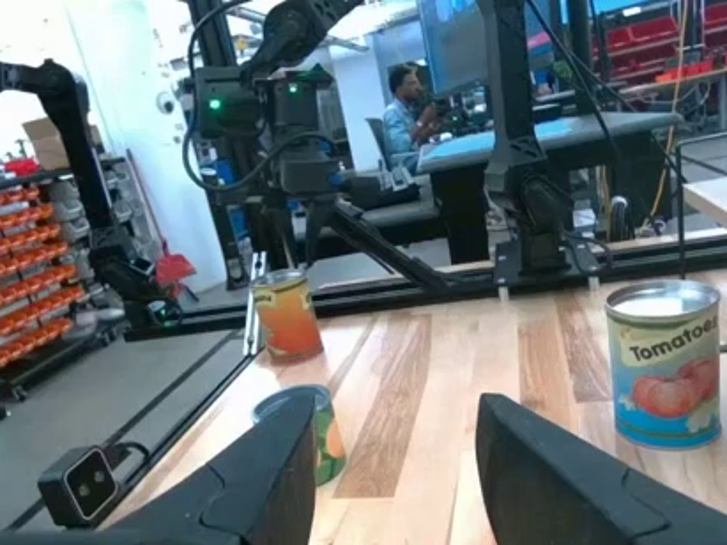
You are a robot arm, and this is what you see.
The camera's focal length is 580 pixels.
- Compared with the blue-labelled can at <662, 312>, does the orange can at <280, 291> need the focus ring turned more toward infinity?
- Yes
- Which side of the image has the blue-labelled can at <662, 312> in it, left or right?
- Right
- Which way should I push the orange can at <280, 291> to get it closer to the blue-labelled can at <662, 312>: left or right, from the camera's view?
- Right
